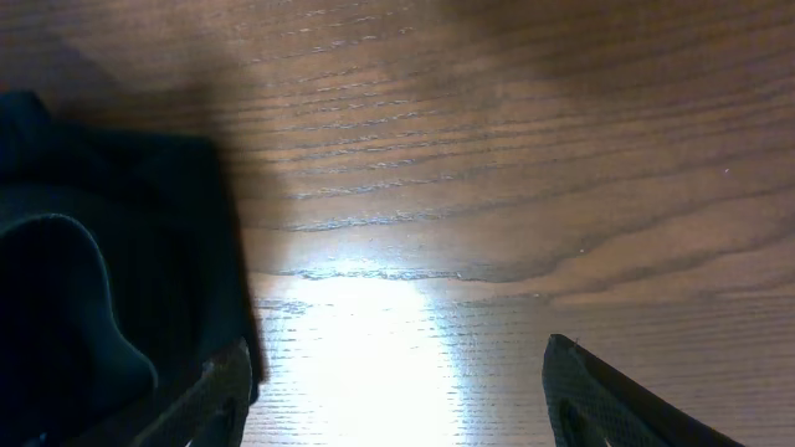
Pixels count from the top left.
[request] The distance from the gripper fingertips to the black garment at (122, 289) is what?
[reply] Close to 12.0 centimetres.
